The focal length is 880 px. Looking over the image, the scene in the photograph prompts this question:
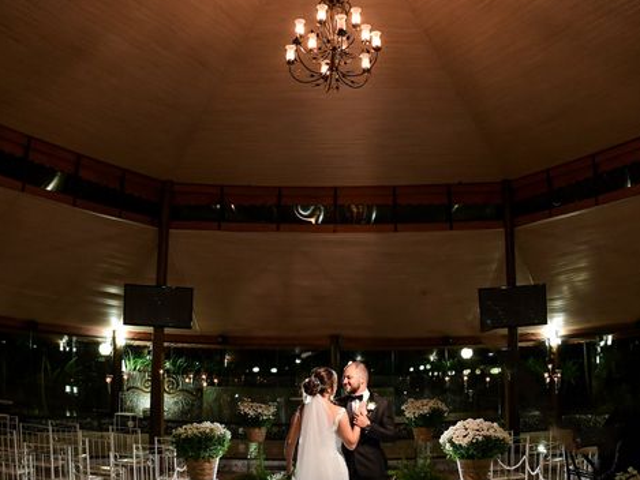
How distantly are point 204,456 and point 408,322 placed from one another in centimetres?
1074

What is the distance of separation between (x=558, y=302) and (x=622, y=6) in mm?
7311

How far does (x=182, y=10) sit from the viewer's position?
12262mm

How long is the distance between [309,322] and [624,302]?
6.17 metres

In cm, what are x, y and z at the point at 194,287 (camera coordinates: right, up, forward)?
(-241, -90, 1705)

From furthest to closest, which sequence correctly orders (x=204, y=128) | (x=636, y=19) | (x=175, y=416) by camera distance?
1. (x=175, y=416)
2. (x=204, y=128)
3. (x=636, y=19)

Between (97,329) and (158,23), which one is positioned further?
(97,329)

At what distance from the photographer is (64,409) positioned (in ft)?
56.0

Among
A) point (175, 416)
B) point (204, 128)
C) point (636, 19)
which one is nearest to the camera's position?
point (636, 19)

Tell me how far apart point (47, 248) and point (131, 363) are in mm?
4205

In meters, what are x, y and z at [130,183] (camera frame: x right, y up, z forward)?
(-3.32, 0.99, 15.48)

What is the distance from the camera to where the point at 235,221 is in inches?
629

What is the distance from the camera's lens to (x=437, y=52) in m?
13.6

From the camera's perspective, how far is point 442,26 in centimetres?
1303

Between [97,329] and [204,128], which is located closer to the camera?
[204,128]

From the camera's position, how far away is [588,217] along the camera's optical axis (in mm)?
14691

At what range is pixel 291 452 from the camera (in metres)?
6.41

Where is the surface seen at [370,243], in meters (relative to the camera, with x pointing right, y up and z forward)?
(0.92, -0.06, 16.09)

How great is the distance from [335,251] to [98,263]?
13.9 ft

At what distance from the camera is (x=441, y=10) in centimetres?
1273

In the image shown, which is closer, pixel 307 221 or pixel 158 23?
pixel 158 23

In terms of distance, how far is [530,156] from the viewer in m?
15.1

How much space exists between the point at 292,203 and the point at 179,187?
82.1 inches
